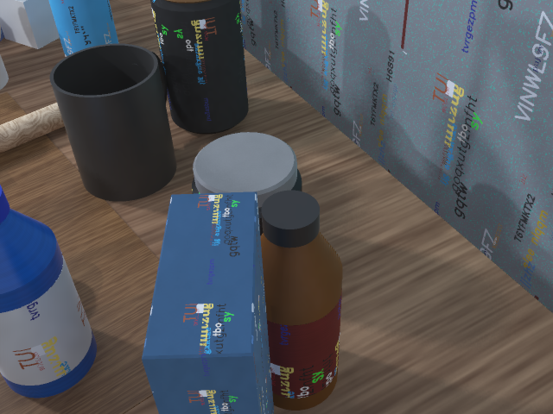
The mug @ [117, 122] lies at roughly 49.9 cm from the camera.
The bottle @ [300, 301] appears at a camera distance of 32.6 cm.
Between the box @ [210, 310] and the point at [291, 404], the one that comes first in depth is the box @ [210, 310].
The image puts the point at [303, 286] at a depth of 32.4 cm.
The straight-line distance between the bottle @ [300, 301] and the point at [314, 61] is 55.2 cm.
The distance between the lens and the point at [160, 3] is 54.3 cm.
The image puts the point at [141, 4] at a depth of 86.7 cm.
